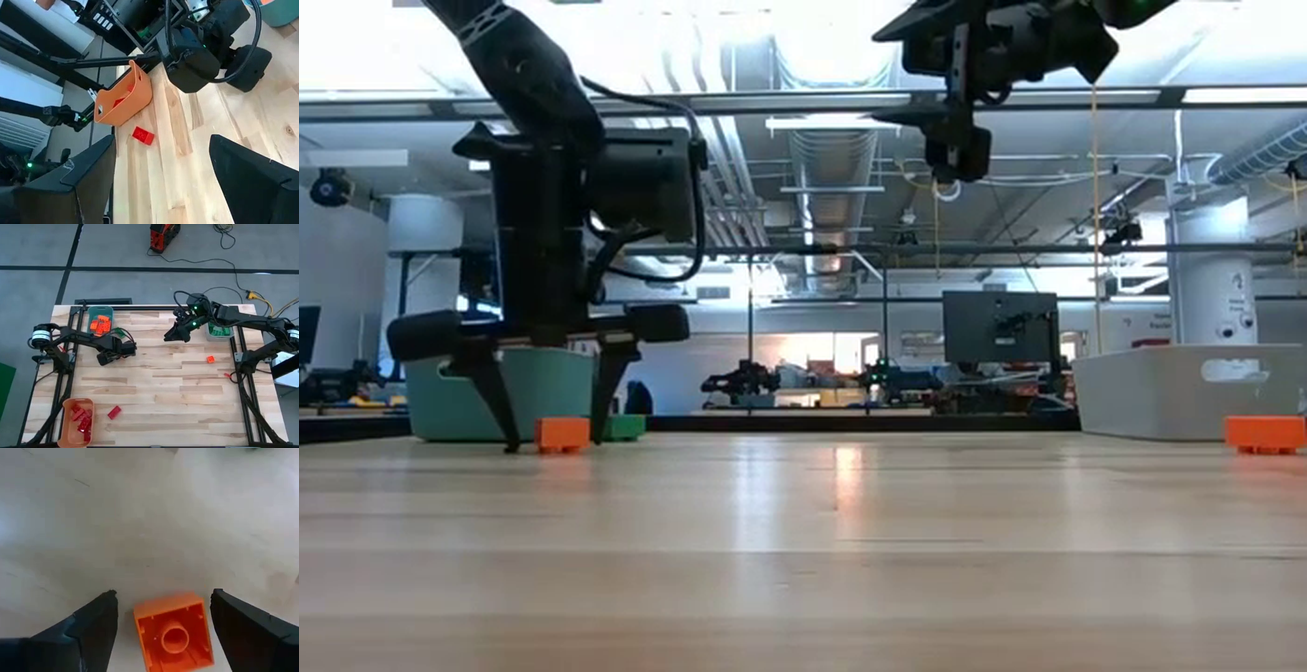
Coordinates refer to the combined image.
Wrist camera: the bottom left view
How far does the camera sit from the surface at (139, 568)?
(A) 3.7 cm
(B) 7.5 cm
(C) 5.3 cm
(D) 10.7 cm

D

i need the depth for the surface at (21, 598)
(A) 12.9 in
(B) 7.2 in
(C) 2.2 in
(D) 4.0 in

D

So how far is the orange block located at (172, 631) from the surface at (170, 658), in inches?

0.5 in.

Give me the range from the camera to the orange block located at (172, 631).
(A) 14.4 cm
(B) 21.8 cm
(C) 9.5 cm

C

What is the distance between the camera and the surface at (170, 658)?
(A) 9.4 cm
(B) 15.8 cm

A

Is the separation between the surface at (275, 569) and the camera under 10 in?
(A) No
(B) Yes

B

